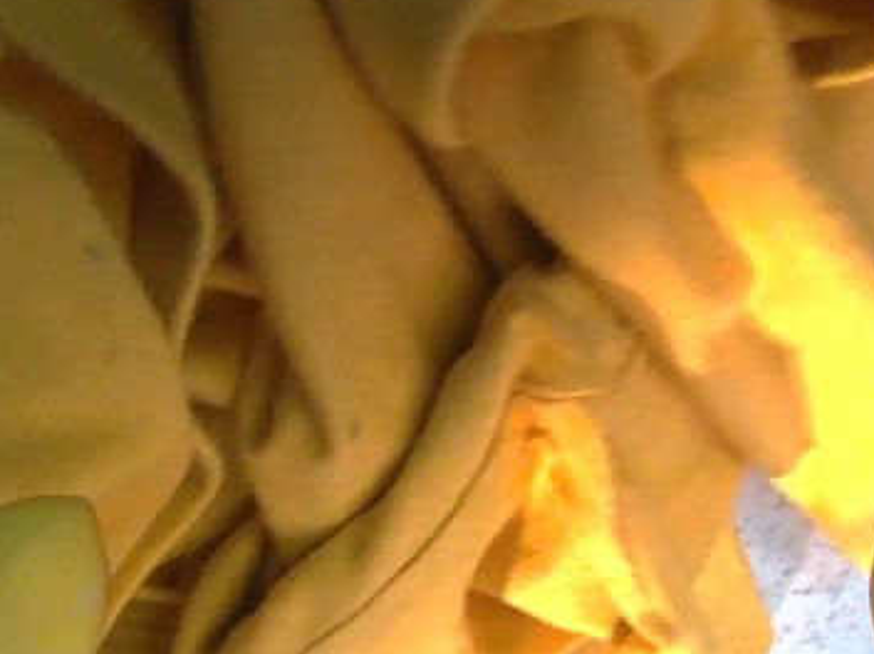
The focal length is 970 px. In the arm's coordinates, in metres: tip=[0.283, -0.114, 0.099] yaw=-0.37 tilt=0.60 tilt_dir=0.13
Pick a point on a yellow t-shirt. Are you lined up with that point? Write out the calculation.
Yellow t-shirt: at (498, 226)
Spot straight below the gripper: (300, 381)
Gap right in the image ≈ 0.035 m
Gap up in the image ≈ 0.018 m
Image right, in the arm's axes = (cos(yaw), sin(yaw)) = (cos(-0.37), sin(-0.37)) = (0.932, -0.362)
Image up, in the arm's axes = (-sin(yaw), cos(yaw)) = (0.362, 0.932)
Move = gap right * image right + gap up * image up = 0.035 * (0.932, -0.362) + 0.018 * (0.362, 0.932) = (0.039, 0.004) m
New position = tip + move = (0.283, -0.114) + (0.039, 0.004) = (0.322, -0.110) m
Distance to move = sqrt(0.039^2 + 0.004^2) = 0.039 m
Lined up (within 0.02 m)? 0.039 >= 0.02, so no
